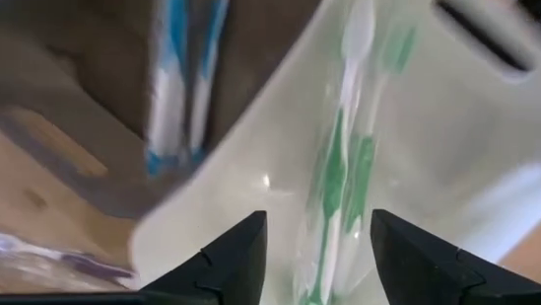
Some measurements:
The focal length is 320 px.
the white bin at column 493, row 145 left/right from fingers	Right 5 in.
L/R of the pale toothbrush at column 401, row 36 w.r.t. gripper	Right.
the white bin ahead of fingertips along the tool axis	4 in.
